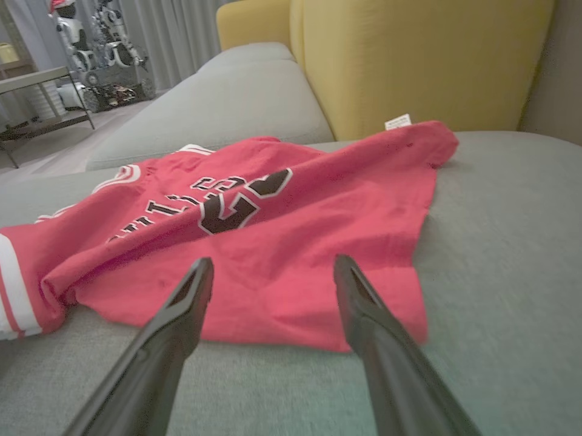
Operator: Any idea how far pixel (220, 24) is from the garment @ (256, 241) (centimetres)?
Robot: Roughly 294.4 centimetres.
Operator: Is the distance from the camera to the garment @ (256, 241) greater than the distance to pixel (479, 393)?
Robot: yes
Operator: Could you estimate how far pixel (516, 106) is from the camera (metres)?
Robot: Around 0.544 metres.
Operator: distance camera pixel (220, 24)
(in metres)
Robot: I'd estimate 2.586 metres.
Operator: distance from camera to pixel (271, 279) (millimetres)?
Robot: Depth: 202 millimetres.
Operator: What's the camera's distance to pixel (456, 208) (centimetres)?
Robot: The camera is 26.6 centimetres from pixel (456, 208).
